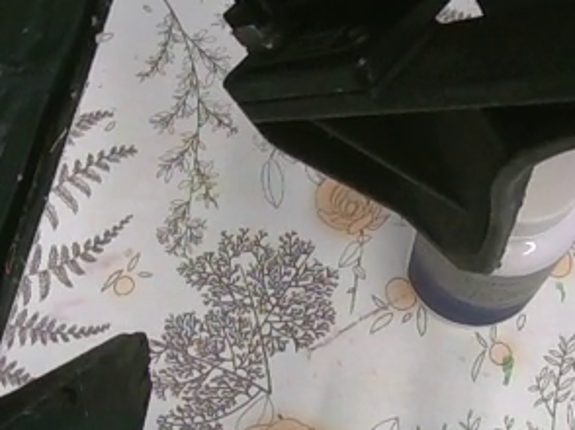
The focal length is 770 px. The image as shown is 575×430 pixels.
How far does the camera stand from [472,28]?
0.412ft

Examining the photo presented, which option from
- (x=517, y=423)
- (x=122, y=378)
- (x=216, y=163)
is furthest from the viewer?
(x=216, y=163)

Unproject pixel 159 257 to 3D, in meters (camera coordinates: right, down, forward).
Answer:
(-0.047, 0.016, 0.293)

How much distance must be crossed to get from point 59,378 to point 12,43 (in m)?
0.252

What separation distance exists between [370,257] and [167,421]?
3.68 inches

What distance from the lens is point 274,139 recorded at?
6.91 inches

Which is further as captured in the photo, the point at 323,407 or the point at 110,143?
the point at 110,143

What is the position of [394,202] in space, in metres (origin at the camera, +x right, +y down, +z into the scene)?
(0.026, -0.003, 0.188)

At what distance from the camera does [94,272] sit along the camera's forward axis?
0.292m

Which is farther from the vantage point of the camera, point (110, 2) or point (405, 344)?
point (110, 2)

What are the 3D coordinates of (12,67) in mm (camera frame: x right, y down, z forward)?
(-113, -61, 334)

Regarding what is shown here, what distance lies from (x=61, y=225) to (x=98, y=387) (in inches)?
7.35

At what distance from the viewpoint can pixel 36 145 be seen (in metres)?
0.319

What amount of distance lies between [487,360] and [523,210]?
0.294ft

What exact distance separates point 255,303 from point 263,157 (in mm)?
60

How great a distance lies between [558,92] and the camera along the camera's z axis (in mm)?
102

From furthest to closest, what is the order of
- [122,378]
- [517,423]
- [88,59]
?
[88,59] > [517,423] > [122,378]

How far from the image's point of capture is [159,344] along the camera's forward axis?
279 millimetres

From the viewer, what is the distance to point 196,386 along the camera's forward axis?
0.272 meters

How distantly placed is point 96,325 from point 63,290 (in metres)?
0.019

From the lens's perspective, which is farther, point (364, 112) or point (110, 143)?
point (110, 143)

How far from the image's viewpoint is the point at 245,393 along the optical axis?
0.885ft

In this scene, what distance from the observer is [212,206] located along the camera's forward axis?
0.983ft
